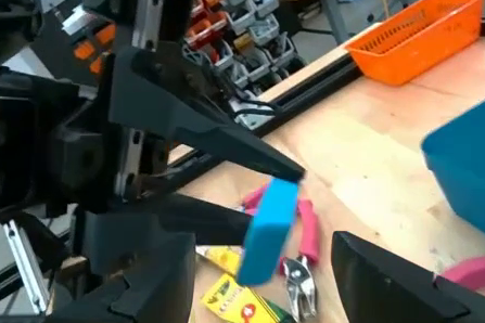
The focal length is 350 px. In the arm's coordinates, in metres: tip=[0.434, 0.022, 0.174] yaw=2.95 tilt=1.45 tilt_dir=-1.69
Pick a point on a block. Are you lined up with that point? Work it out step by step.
Block: at (270, 229)
Where the gripper would land, going straight down: (262, 245)
Gap right in the image ≈ 0.006 m
Gap up in the image ≈ -0.003 m
Image right, in the arm's axes = (cos(yaw), sin(yaw)) = (cos(2.95), sin(2.95)) = (-0.982, 0.190)
Image up, in the arm's axes = (-sin(yaw), cos(yaw)) = (-0.190, -0.982)
Move = gap right * image right + gap up * image up = 0.006 * (-0.982, 0.190) + (-0.003) * (-0.190, -0.982) = (-0.005, 0.004) m
Target = tip + move = (0.434, 0.022) + (-0.005, 0.004) = (0.429, 0.026) m
Distance to move = sqrt((-0.005)^2 + 0.004^2) = 0.006 m
Lined up (within 0.02 m)? 0.006 < 0.02, so yes
